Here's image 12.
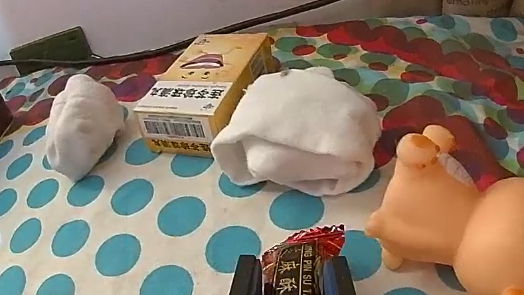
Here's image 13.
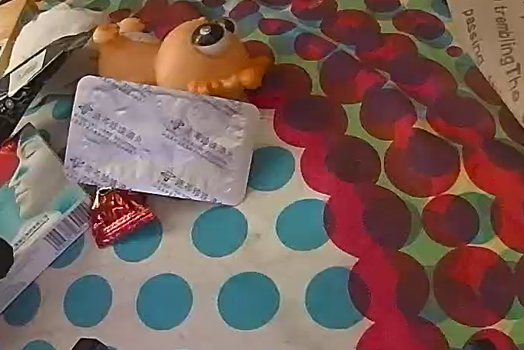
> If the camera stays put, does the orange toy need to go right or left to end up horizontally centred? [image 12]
left
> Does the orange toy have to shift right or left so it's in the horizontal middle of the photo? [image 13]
right
